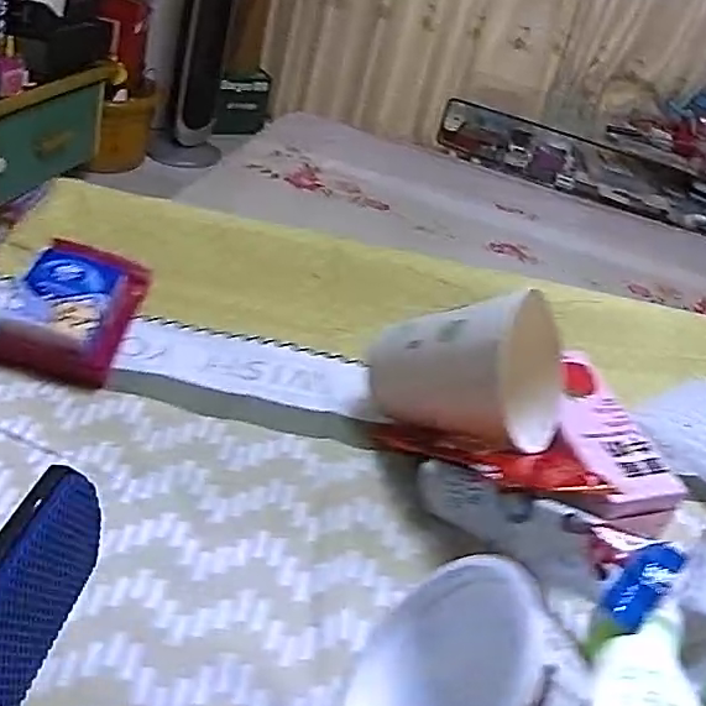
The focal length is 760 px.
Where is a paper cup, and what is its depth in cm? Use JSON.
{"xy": [474, 370], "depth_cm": 34.6}
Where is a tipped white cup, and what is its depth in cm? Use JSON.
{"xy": [455, 691], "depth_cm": 21.5}
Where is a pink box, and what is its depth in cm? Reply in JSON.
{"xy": [622, 444], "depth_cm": 37.1}
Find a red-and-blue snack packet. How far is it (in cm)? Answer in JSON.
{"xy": [72, 308], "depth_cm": 37.6}
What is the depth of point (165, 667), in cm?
24.2
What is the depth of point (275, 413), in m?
0.387
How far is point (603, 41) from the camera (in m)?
2.778
